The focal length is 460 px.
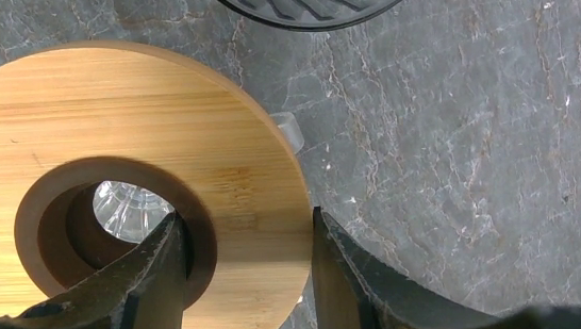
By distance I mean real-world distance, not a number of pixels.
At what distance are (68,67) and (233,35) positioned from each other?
127mm

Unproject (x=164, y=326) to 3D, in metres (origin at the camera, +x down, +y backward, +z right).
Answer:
(0.038, -0.104, -0.029)

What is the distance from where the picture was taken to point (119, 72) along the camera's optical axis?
11.8cm

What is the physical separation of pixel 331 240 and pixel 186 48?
150mm

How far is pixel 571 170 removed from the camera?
0.305m

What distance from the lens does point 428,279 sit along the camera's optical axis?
11.81 inches

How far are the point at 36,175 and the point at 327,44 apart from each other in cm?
16.5

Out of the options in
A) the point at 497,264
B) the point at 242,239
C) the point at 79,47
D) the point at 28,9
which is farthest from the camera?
the point at 497,264

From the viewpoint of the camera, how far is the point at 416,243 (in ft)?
0.955

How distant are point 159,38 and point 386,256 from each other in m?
0.183

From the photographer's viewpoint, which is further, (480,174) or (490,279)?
(490,279)

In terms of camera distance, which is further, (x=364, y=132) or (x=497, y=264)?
(x=497, y=264)

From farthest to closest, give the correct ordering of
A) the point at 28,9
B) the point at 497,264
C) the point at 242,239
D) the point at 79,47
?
the point at 497,264
the point at 28,9
the point at 242,239
the point at 79,47

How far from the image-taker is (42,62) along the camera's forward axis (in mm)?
115

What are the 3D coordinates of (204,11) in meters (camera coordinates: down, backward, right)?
(-0.076, -0.227, -0.043)

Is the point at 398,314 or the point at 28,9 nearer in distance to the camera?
the point at 398,314

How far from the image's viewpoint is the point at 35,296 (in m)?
0.139

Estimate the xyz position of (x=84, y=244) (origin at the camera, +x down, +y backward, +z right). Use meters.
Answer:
(0.028, -0.155, -0.072)

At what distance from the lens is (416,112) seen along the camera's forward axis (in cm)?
26.8

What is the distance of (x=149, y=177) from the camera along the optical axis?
129mm

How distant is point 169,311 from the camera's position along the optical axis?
110 millimetres

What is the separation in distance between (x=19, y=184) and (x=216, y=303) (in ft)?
0.227
